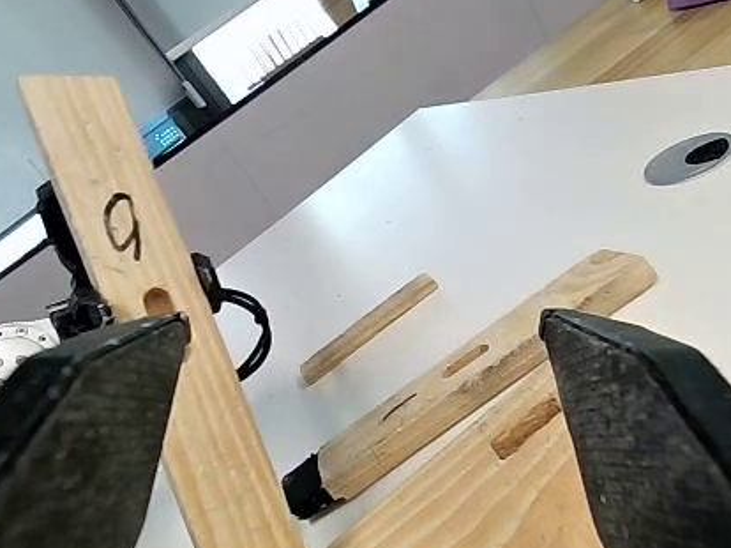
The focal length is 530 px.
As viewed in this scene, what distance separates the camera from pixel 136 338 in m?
0.081

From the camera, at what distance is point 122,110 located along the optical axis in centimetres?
21.7

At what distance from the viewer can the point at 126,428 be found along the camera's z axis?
0.075 meters

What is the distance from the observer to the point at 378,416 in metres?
0.316

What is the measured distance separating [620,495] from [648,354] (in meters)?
0.021

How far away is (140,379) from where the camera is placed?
80 mm

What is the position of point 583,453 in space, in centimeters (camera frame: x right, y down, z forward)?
(3.5, 2.9, 8.5)

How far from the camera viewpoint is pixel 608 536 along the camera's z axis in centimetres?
7.6

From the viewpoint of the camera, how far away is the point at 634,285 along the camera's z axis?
30.4cm

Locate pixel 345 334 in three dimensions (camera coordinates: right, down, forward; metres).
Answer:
(-0.018, 0.053, 0.461)

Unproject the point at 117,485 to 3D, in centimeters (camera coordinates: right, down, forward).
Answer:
(-3.4, 2.9, 7.1)

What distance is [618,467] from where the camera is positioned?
0.073 m

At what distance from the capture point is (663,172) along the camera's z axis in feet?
1.291

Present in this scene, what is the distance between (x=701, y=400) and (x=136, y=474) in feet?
0.248

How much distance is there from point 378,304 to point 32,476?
0.423 meters
